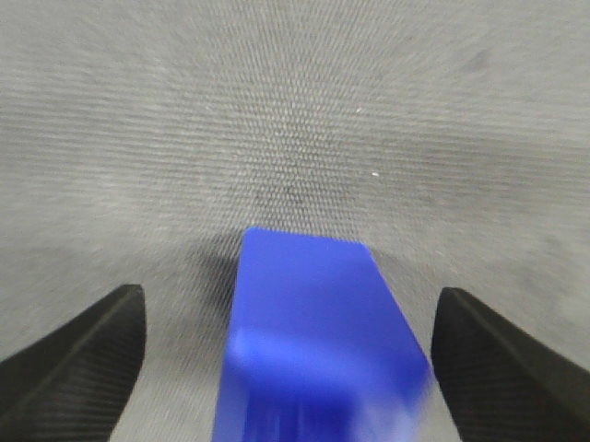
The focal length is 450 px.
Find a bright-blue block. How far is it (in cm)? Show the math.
Position in the image: (326, 364)
Edge pixels: (229, 334), (427, 361)
Apparent span = sqrt((427 - 229)^2 + (361 - 334)^2) = 200 px
True span: about 4.5 cm
Depth = focal length * true span / apparent span = 450 * 4.5 / 200 = 10.1 cm
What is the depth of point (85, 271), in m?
0.179
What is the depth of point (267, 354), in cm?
9.9
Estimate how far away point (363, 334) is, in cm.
10.7
